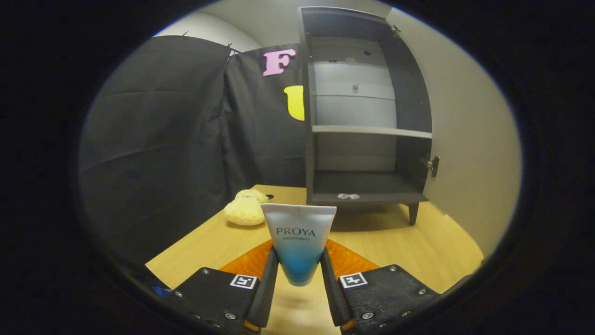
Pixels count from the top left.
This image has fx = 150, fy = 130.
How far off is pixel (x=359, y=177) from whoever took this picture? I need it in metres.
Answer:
0.509 m
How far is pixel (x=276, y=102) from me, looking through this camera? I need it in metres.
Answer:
0.859 m
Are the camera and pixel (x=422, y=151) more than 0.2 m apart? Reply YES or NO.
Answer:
YES
